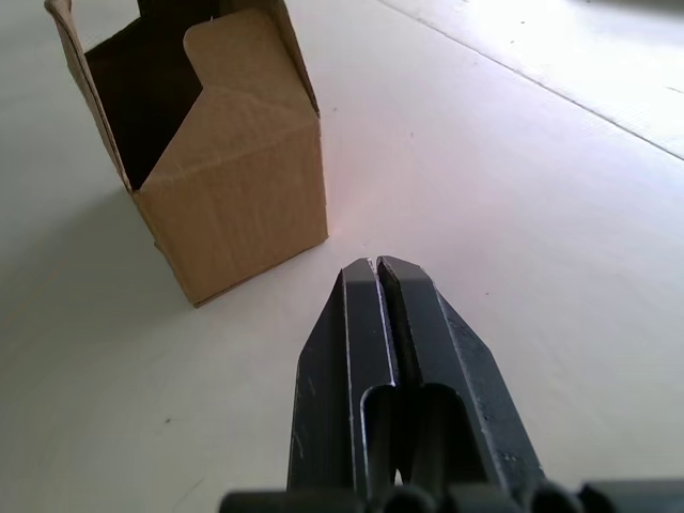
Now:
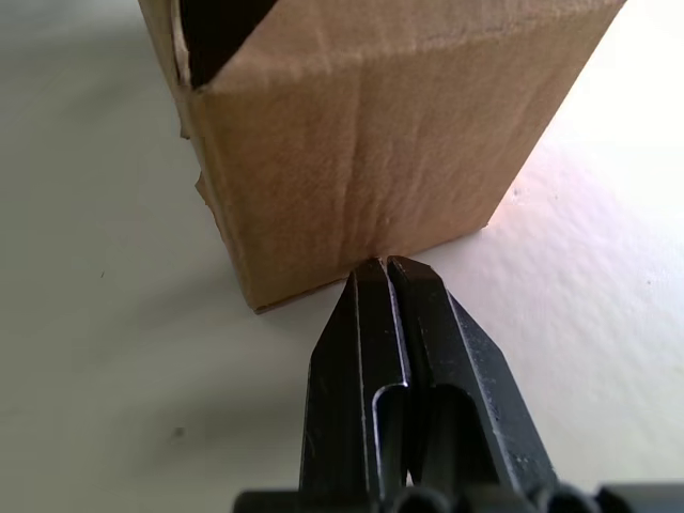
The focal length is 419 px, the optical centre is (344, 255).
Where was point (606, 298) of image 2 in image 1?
hidden
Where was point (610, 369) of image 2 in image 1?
hidden
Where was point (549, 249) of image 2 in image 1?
hidden
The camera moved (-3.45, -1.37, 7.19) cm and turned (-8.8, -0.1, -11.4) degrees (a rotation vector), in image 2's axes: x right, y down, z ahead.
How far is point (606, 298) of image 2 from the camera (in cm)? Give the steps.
Match in image 1: hidden, so can't triangulate
Depth ≈ 11.2 cm
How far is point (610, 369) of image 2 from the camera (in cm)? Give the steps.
Match in image 1: hidden, so can't triangulate
Depth ≈ 10.3 cm
